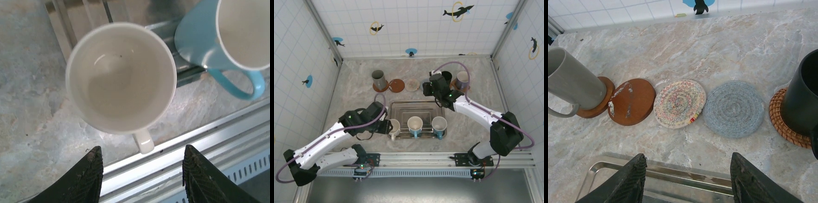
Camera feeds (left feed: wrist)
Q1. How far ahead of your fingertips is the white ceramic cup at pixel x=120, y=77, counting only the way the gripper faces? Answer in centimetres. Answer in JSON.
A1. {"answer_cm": 14.4}

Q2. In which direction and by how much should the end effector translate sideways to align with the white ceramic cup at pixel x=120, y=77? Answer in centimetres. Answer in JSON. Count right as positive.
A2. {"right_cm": -2.8}

